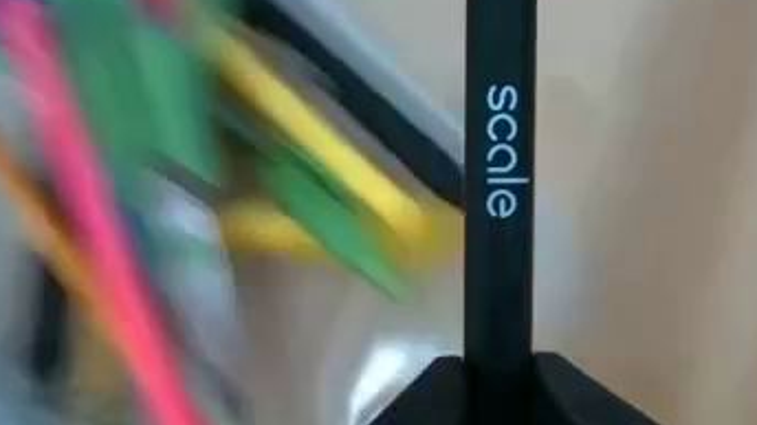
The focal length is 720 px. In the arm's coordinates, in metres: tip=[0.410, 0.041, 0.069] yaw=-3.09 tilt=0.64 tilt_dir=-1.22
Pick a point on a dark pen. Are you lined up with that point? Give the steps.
Dark pen: pixel (494, 150)
Going straight down, the gripper lands at: (502, 392)
Offset right in the image ~ 0.003 m
Offset up in the image ~ 0.031 m
Image right, in the arm's axes = (cos(yaw), sin(yaw)) = (cos(-3.09), sin(-3.09)) = (-0.999, -0.052)
Image up, in the arm's axes = (-sin(yaw), cos(yaw)) = (0.052, -0.999)
Move = offset right * image right + offset up * image up = 0.003 * (-0.999, -0.052) + 0.031 * (0.052, -0.999) = (-0.001, -0.031) m
New position = tip + move = (0.410, 0.041) + (-0.001, -0.031) = (0.409, 0.010) m
Length of the move = sqrt((-0.001)**2 + (-0.031)**2) = 0.031 m
Lined up (within 0.02 m)? 0.031 >= 0.02, so no
